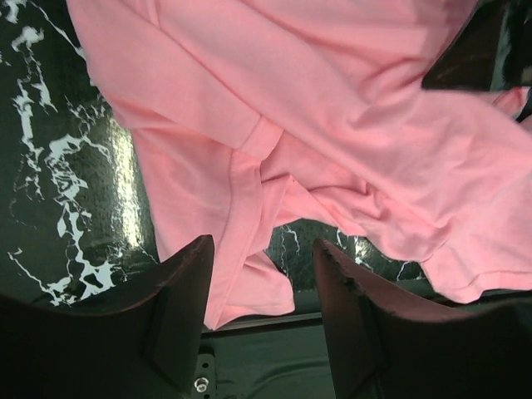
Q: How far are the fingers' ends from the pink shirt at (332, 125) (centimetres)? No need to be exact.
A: Approx. 16 cm
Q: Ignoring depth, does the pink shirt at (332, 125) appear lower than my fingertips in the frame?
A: No
